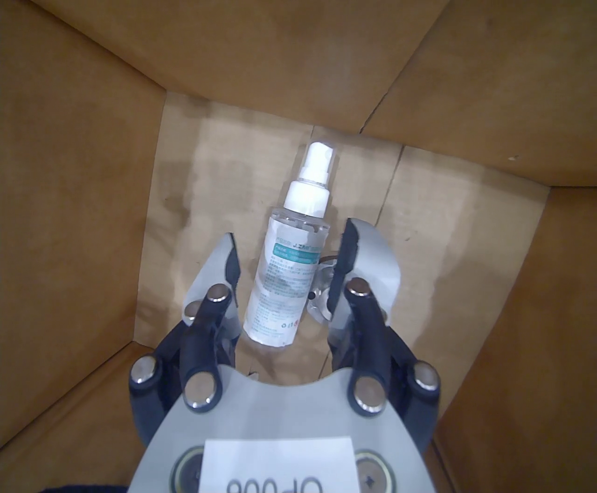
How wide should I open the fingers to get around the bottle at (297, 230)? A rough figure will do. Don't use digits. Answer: four centimetres
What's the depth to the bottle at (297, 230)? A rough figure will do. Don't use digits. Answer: thirteen centimetres
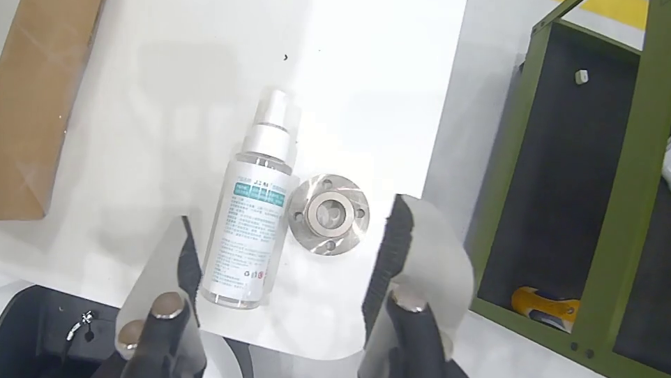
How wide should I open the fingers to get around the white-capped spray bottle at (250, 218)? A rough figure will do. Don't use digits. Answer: four centimetres
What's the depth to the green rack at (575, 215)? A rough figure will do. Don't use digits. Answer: seventy centimetres
